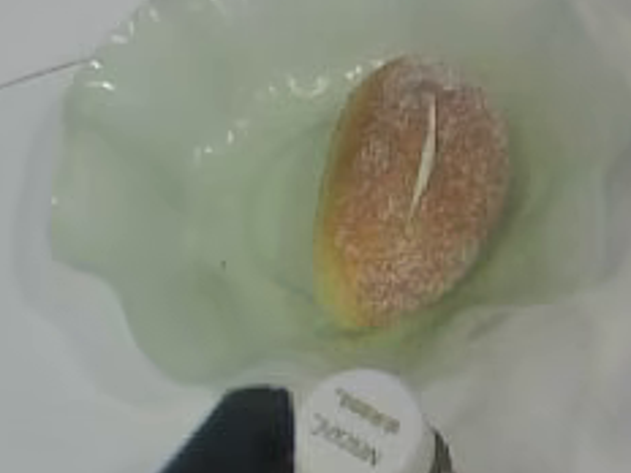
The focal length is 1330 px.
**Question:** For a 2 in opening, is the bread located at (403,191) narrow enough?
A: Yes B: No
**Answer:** B

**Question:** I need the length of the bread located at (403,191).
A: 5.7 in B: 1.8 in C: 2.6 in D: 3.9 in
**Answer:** D

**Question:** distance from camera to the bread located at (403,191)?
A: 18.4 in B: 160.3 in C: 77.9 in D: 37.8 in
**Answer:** A

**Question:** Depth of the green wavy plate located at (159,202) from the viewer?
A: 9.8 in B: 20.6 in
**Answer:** B

